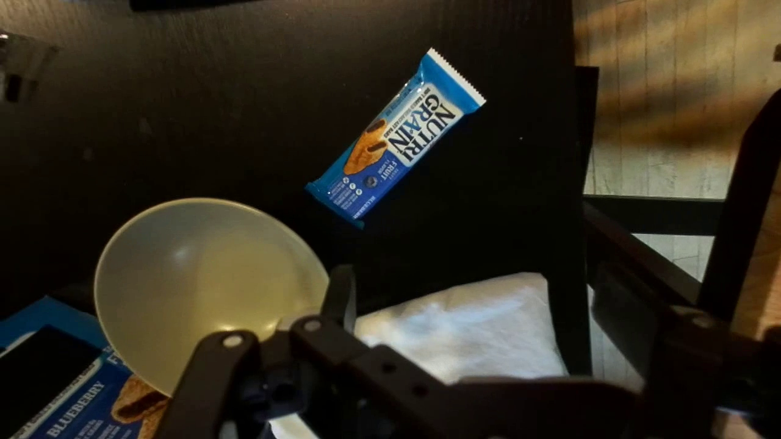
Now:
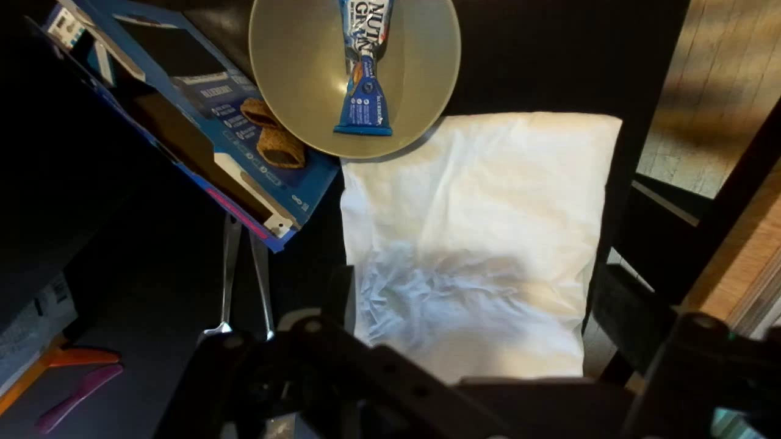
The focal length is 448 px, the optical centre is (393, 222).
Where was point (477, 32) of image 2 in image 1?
[355, 228]
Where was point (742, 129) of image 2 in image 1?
[733, 115]
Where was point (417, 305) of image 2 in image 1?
out of view
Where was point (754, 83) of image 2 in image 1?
[727, 67]
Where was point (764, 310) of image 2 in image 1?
out of view
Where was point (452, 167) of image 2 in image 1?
hidden
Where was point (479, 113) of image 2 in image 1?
[389, 303]
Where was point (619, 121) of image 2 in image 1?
[542, 280]
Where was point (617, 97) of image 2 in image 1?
[534, 248]
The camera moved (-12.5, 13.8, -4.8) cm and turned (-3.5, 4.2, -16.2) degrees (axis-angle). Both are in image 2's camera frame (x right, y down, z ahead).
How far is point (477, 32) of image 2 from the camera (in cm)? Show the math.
Match in image 1: (355, 228)
Lens distortion: small
With the camera's turn undone = (355, 228) rotated by (3.5, -4.2, 16.2) degrees = (326, 185)
Parallax in y = 185 - 32 = 153 px
Pixels from centre = 185 - 222 = -37 px
Depth = (focal length × move down - pixels from centre × move ahead) / parallax = (448 × 13.8 - (-37) × (-4.8)) / 153 = (6182.4 - 177.6) / 153 = 6004.8 / 153 = 39.2 cm
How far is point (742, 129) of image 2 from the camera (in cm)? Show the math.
Match in image 1: (733, 115)
Lens distortion: small
With the camera's turn undone = (733, 115) rotated by (3.5, -4.2, 16.2) degrees = (706, 184)
Parallax in y = 184 - 129 = 55 px
Pixels from centre = 184 - 222 = -38 px
Depth = (focal length × move down - pixels from centre × move ahead) / parallax = (448 × 13.8 - (-38) × (-4.8)) / 55 = (6182.4 - 182.4) / 55 = 6000 / 55 = 109.1 cm
